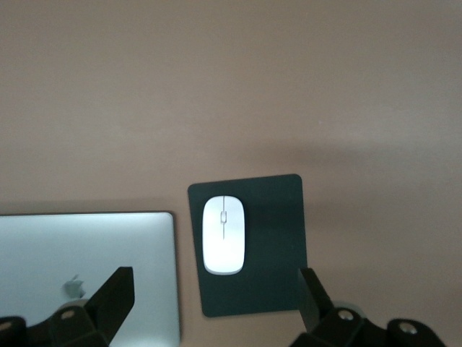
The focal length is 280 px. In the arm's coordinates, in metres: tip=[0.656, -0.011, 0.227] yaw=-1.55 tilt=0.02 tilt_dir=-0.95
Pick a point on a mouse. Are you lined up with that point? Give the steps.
Mouse: at (224, 218)
Spot straight below the gripper: (223, 208)
Offset right in the picture ~ 0.000 m
Offset up in the picture ~ -0.015 m
Picture right, in the arm's axes = (cos(yaw), sin(yaw)) = (cos(-1.55), sin(-1.55)) = (0.021, -1.000)
Picture up, in the arm's axes = (-sin(yaw), cos(yaw)) = (1.000, 0.021)
Move = offset right * picture right + offset up * picture up = 0.000 * (0.021, -1.000) + (-0.015) * (1.000, 0.021) = (-0.015, 0.000) m
New position = tip + move = (0.656, -0.011) + (-0.015, 0.000) = (0.641, -0.011) m
Distance to move = sqrt((-0.015)**2 + 0.000**2) = 0.015 m
Lined up (within 0.02 m)? 0.015 < 0.02, so yes
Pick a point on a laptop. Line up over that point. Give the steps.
Laptop: at (58, 256)
Spot straight below the gripper: (223, 208)
Offset right in the picture ~ -0.241 m
Offset up in the picture ~ -0.068 m
Picture right, in the arm's axes = (cos(yaw), sin(yaw)) = (cos(-1.55), sin(-1.55)) = (0.021, -1.000)
Picture up, in the arm's axes = (-sin(yaw), cos(yaw)) = (1.000, 0.021)
Move = offset right * picture right + offset up * picture up = -0.241 * (0.021, -1.000) + (-0.068) * (1.000, 0.021) = (-0.073, 0.240) m
New position = tip + move = (0.656, -0.011) + (-0.073, 0.240) = (0.583, 0.229) m
Distance to move = sqrt((-0.073)**2 + 0.240**2) = 0.251 m
Lined up before the move (within 0.02 m)? 0.251 >= 0.02, so no
